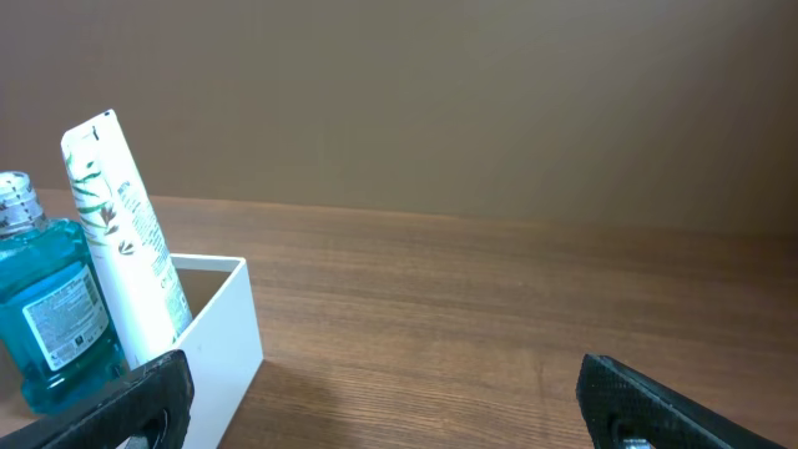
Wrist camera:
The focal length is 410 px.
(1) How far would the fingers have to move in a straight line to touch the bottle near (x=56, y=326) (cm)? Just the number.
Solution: 29.6
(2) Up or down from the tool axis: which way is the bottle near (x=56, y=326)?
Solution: down
